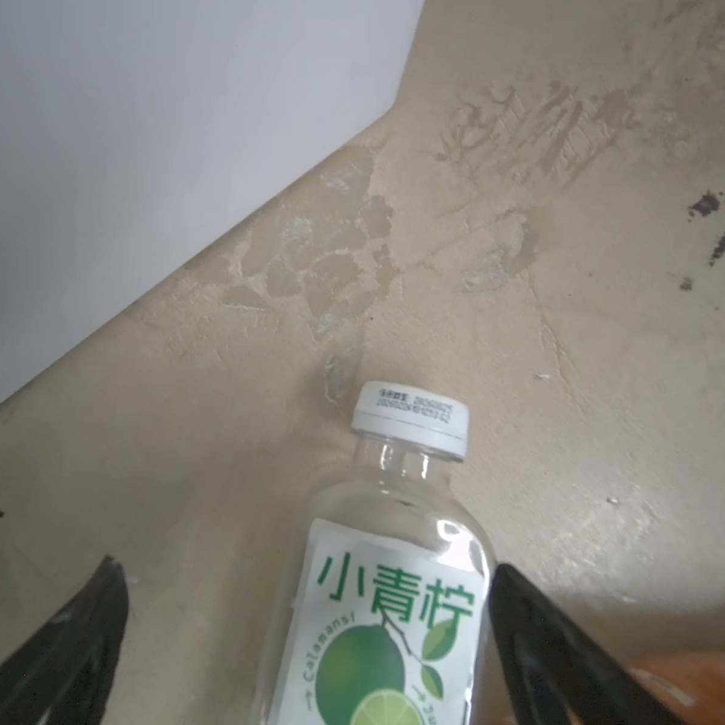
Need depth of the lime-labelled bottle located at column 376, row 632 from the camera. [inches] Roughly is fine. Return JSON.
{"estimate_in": 5}
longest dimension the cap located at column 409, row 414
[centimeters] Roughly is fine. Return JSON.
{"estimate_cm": 4}
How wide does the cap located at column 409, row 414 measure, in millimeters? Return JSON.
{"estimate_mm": 16}
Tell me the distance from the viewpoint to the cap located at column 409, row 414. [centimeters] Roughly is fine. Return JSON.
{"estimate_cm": 13}
